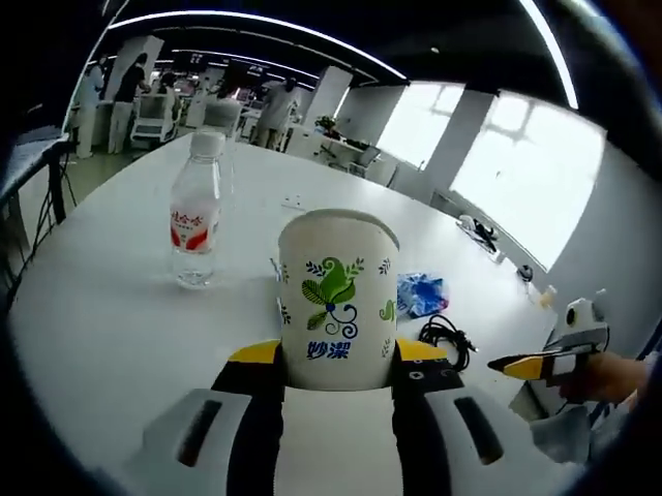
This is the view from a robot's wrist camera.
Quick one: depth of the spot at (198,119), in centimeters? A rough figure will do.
The spot at (198,119) sits about 349cm away.
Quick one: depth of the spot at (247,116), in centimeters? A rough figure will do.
The spot at (247,116) sits about 249cm away.
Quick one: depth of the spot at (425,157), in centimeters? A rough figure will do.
The spot at (425,157) sits about 332cm away.
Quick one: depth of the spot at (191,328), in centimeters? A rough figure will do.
The spot at (191,328) sits about 18cm away.
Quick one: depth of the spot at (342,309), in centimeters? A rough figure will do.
The spot at (342,309) sits about 9cm away.
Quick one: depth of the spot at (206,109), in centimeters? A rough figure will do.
The spot at (206,109) sits about 170cm away.
